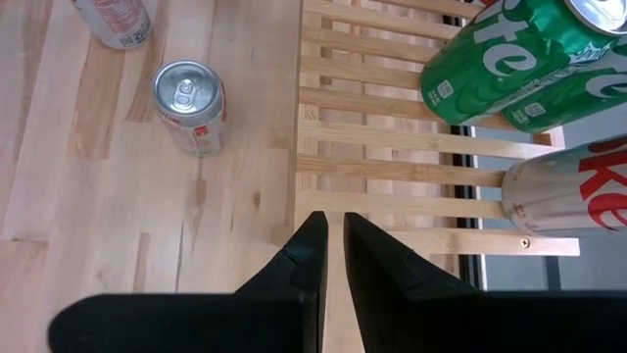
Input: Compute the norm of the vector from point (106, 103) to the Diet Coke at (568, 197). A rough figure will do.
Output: 45 cm
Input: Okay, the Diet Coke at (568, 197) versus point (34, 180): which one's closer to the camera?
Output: It's the Diet Coke at (568, 197).
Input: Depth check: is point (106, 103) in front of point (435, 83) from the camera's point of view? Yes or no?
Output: No.
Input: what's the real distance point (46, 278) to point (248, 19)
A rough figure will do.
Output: Just about 39 cm.
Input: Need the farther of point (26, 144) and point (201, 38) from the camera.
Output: I'd go with point (201, 38).
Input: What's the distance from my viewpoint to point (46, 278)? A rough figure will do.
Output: The depth is 33 cm.
